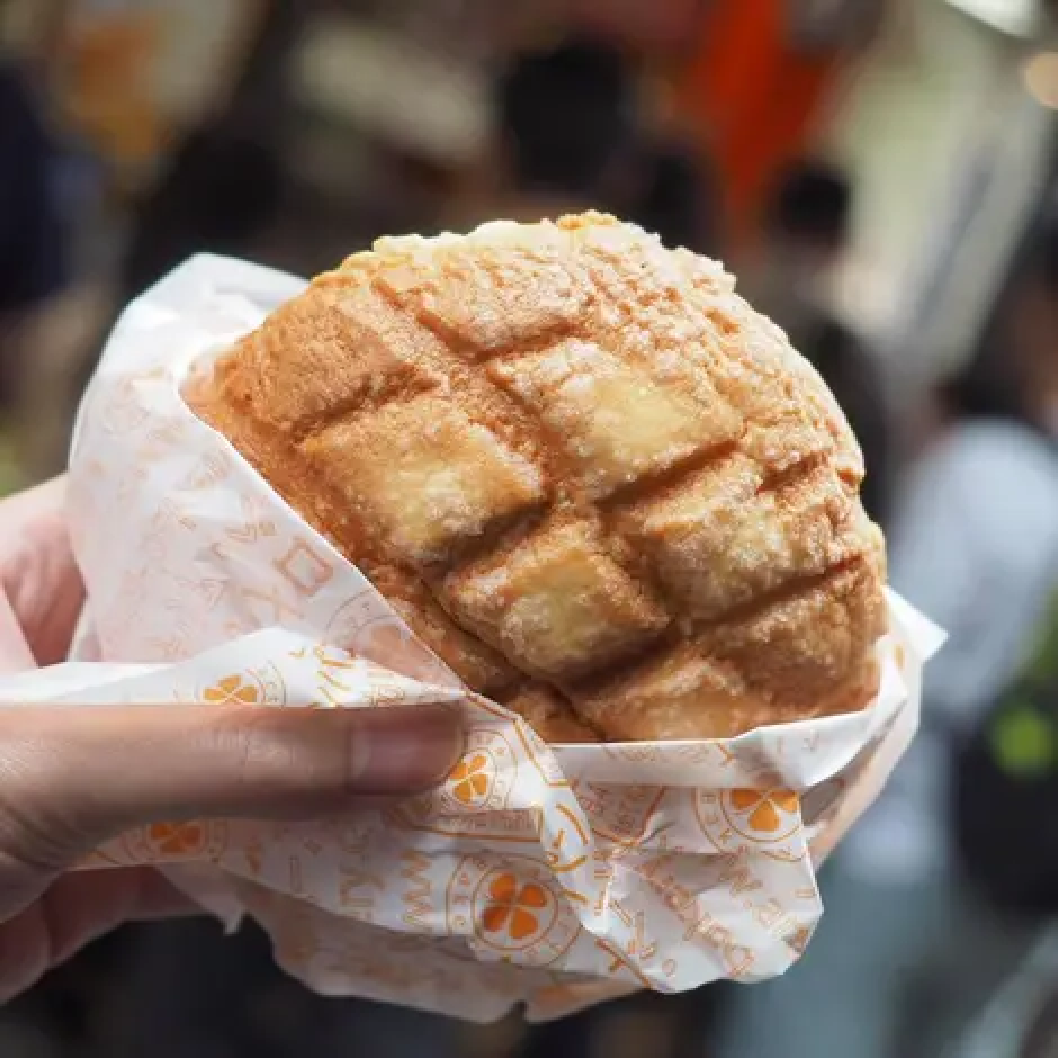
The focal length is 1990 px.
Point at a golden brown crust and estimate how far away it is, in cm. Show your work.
Position in the image: (575, 478)
Edges: (271, 316), (872, 640)
Apparent size = sqrt((872 - 271)^2 + (640 - 316)^2) = 683 px
Real size ≈ 11.4 cm
Depth = focal length * real size / apparent size = 1990 * 11.4 / 683 = 33.2 cm
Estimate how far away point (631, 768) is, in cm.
33.5
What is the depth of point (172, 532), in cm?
34.7
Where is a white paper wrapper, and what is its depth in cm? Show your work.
Position in the image: (507, 811)
Edges: (75, 500), (777, 973)
Apparent size = sqrt((777 - 75)^2 + (973 - 500)^2) = 846 px
Real size ≈ 14.7 cm
Depth = focal length * real size / apparent size = 1990 * 14.7 / 846 = 34.6 cm
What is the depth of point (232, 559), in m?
0.341
